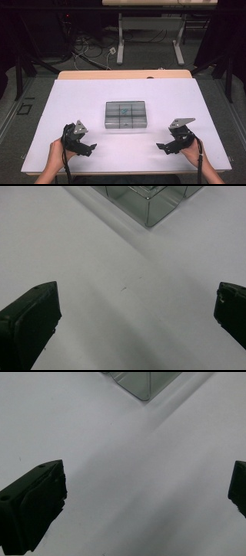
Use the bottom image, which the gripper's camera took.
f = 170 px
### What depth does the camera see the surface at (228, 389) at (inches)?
about 6.4 inches

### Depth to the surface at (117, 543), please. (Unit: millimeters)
about 131 millimeters

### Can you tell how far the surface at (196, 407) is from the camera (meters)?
about 0.160 meters

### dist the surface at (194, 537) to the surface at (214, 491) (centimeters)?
about 4.0 centimeters

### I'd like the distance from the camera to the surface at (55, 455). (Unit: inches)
about 6.6 inches

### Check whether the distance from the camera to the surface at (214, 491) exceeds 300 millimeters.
no

